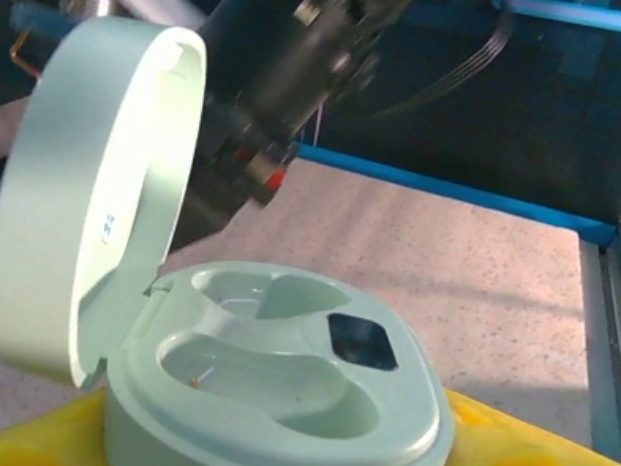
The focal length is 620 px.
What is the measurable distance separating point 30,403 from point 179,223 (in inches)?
7.87

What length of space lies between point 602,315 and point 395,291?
0.639 ft

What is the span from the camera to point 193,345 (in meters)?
0.074

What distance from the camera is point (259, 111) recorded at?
22.3cm

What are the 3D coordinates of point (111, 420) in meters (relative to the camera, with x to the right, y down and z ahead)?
(-0.021, 0.020, 0.064)

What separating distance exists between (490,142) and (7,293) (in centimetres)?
70.7

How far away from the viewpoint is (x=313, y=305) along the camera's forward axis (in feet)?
0.324

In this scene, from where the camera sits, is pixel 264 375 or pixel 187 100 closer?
pixel 264 375

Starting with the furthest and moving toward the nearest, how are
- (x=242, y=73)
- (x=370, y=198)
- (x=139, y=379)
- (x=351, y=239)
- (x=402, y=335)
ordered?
(x=370, y=198)
(x=351, y=239)
(x=242, y=73)
(x=402, y=335)
(x=139, y=379)

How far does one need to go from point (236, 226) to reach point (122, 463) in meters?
0.517

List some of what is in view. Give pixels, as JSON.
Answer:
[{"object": "mint charging case", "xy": [285, 416]}, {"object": "lid", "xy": [87, 218]}]

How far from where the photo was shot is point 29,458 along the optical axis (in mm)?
68

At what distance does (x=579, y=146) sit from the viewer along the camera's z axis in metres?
0.687

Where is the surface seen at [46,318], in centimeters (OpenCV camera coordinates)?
(-2.8, 0.9, 6.4)

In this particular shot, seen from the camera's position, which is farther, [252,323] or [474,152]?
[474,152]

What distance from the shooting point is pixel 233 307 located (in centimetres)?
9.6

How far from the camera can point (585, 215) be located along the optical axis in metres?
0.717

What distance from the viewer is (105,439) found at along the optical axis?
70 millimetres
